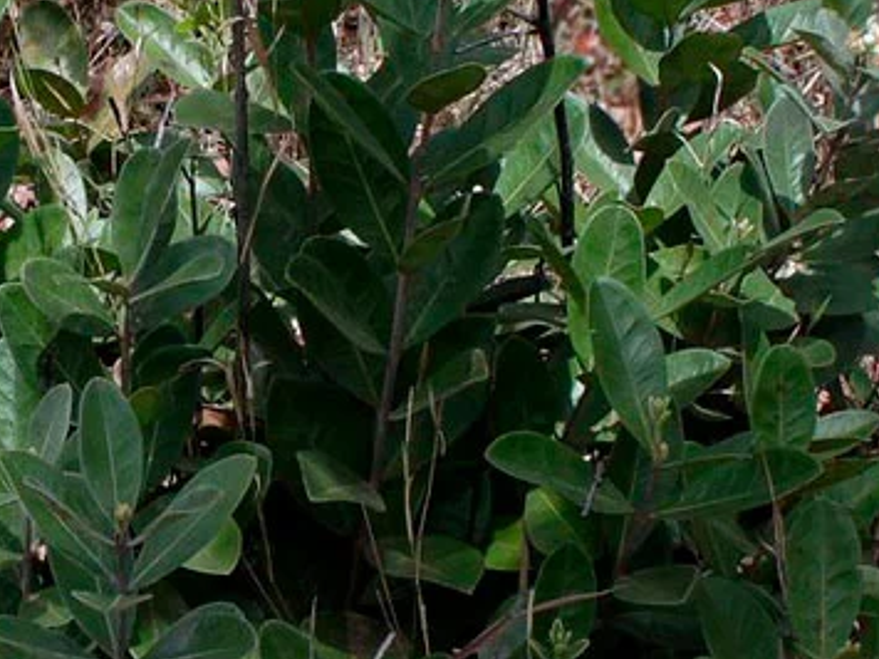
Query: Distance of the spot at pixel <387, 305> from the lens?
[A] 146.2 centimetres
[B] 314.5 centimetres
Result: [A] 146.2 centimetres
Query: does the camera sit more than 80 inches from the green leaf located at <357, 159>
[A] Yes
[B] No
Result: [B] No
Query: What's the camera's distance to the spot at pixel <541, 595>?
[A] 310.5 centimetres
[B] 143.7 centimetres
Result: [B] 143.7 centimetres
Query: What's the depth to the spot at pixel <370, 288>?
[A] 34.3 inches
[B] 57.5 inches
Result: [B] 57.5 inches
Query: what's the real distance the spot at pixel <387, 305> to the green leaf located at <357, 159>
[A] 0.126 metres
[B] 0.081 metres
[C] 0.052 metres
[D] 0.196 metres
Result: [B] 0.081 metres
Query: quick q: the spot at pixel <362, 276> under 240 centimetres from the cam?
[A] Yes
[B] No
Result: [A] Yes
